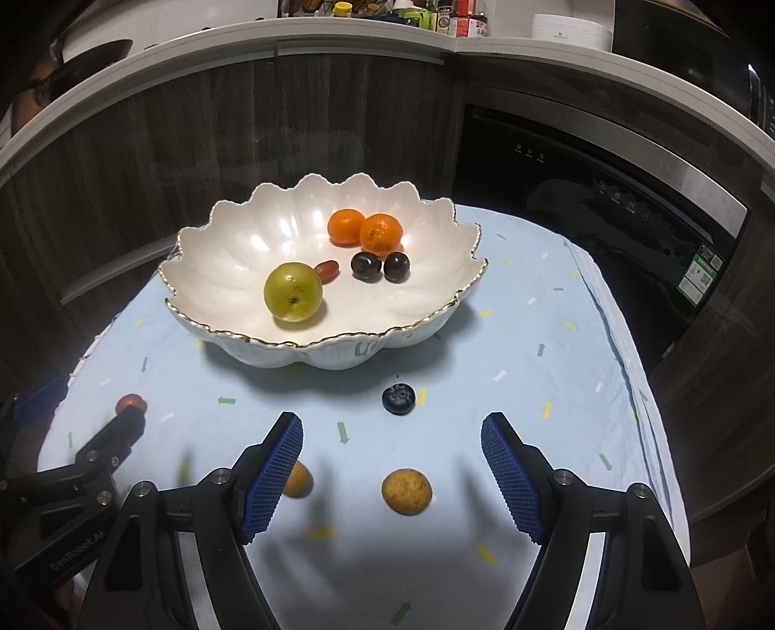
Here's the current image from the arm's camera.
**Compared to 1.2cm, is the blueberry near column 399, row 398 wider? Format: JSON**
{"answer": true}

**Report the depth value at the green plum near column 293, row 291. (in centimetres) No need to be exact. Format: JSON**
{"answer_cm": 22}

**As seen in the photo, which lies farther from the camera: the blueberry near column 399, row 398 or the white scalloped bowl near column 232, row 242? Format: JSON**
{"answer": "white scalloped bowl"}

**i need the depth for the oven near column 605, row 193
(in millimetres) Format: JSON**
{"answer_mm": 343}

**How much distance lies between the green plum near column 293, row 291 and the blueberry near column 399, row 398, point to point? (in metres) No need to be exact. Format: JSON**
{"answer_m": 0.11}

